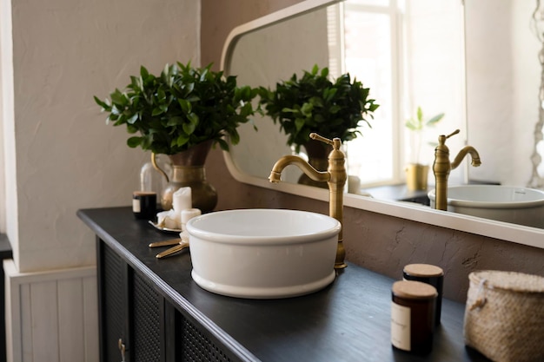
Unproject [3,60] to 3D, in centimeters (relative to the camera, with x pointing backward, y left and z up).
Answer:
(-231, 108, 49)

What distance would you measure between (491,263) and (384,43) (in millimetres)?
577

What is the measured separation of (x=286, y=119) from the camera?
5.82 ft

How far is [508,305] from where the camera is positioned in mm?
806

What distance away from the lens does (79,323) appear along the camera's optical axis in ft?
7.47

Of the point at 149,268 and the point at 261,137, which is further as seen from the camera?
the point at 261,137

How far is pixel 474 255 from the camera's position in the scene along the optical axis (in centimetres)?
116

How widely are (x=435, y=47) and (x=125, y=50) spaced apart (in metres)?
1.42

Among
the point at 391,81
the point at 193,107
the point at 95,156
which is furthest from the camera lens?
the point at 95,156

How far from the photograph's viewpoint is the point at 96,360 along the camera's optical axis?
2.30 metres

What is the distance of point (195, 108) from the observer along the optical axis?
172 cm

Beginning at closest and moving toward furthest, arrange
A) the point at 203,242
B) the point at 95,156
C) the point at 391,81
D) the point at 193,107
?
the point at 203,242 → the point at 391,81 → the point at 193,107 → the point at 95,156

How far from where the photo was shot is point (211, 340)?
42.0 inches

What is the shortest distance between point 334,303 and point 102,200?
56.5 inches

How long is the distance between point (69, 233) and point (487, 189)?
166cm

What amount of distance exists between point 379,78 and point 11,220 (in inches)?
67.1

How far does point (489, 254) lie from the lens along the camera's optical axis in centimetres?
113

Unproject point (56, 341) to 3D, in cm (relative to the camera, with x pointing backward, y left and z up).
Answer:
(-224, 84, -63)

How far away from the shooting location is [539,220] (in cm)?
104

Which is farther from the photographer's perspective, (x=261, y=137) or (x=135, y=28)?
(x=135, y=28)

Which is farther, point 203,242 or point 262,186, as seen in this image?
point 262,186

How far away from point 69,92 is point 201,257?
1.32m

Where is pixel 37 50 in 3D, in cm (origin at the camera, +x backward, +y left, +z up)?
(-213, 87, 48)
